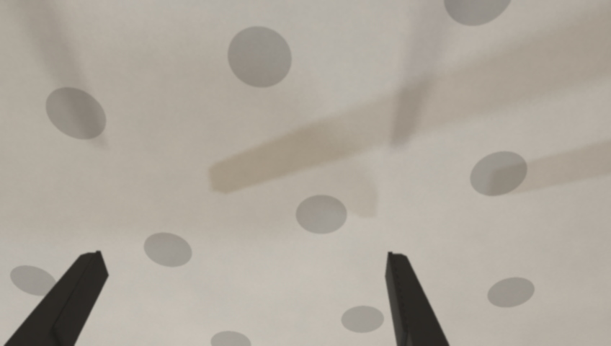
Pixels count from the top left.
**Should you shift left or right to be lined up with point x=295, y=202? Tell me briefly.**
Right for point x=295, y=202.

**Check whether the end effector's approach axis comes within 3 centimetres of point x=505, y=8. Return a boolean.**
False

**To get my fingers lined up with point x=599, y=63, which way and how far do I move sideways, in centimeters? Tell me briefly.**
It comes to 7.1 centimetres to the right.

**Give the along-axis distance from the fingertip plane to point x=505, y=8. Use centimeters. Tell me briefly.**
That'd be 1.6 centimetres.

